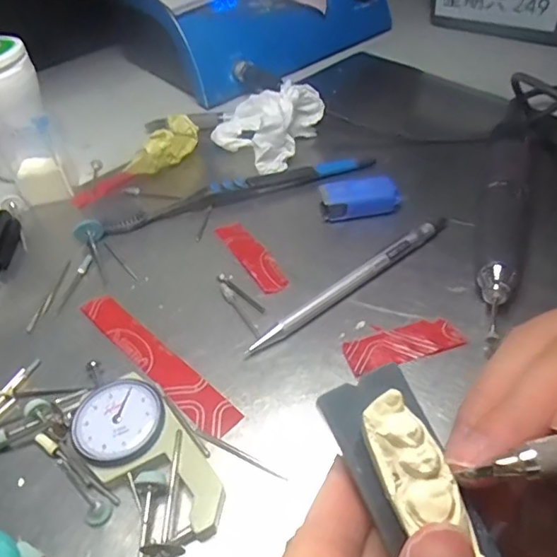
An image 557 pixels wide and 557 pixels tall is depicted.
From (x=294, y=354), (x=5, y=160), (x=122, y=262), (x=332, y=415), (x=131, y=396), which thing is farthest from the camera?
(x=5, y=160)

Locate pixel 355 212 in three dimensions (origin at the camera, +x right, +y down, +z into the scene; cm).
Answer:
(4.6, -3.9, 31.3)

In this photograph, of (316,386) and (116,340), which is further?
(116,340)

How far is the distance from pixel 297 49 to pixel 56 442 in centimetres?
37.2

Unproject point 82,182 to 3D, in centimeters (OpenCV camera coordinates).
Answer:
(-14.0, -6.9, 37.5)

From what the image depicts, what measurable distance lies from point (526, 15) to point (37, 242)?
451 mm

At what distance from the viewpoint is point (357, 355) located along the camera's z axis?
0.24 m

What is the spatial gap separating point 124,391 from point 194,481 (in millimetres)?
52

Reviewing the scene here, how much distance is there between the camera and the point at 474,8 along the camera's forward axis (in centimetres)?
49.5

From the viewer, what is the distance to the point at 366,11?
1.668ft

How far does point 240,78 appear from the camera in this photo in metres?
0.43

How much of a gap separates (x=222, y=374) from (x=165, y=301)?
6.0cm

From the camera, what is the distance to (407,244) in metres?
0.28

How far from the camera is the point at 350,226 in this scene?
0.31 m

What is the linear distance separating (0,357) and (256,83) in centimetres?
28.5

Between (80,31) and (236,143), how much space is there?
0.28 m

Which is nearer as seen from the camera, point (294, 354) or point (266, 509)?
point (266, 509)

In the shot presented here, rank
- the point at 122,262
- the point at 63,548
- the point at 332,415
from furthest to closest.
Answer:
the point at 122,262
the point at 63,548
the point at 332,415

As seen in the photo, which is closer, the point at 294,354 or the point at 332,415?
the point at 332,415

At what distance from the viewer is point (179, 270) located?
0.29 meters

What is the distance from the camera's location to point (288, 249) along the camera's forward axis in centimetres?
30.2

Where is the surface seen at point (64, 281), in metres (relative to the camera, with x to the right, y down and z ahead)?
(-0.121, 0.002, 0.296)

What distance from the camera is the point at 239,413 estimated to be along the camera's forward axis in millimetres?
225
